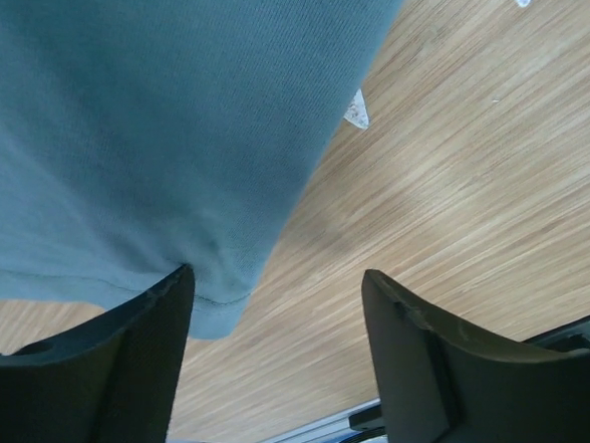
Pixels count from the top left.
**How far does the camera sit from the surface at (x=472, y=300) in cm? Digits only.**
20.7

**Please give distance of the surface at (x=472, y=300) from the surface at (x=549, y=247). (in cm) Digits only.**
4.8

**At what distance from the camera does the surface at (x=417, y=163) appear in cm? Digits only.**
13.0

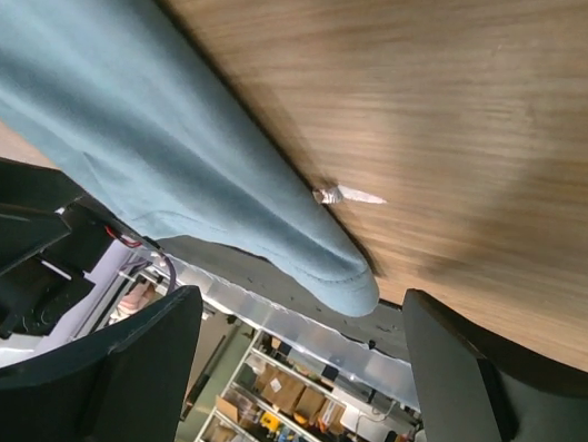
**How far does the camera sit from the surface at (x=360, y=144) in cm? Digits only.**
9.8

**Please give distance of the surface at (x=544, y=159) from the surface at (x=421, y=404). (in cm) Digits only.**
8.2

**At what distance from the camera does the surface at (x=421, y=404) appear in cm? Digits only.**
12.2

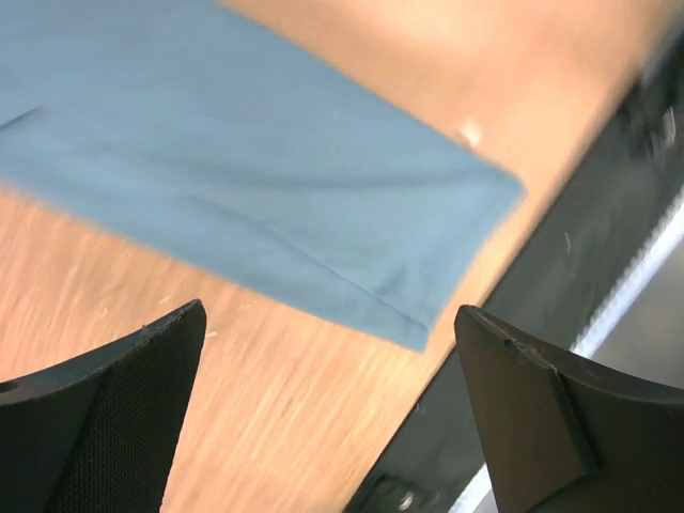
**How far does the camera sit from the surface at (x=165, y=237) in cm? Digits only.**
37.6

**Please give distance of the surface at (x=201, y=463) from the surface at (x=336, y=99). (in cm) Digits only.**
38.4

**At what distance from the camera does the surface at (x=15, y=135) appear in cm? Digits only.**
34.8

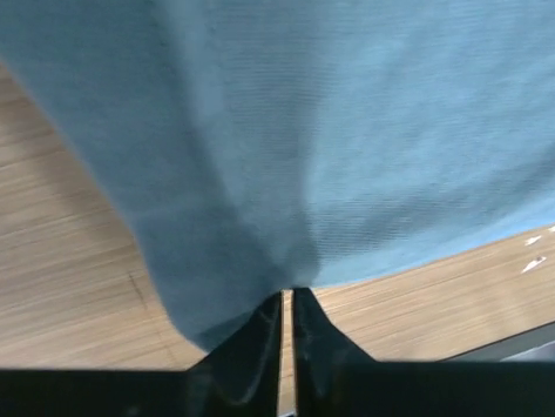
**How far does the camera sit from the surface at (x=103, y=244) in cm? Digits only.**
10.4

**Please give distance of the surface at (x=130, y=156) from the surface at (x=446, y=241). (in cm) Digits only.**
10.9

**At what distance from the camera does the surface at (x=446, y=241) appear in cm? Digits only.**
15.1

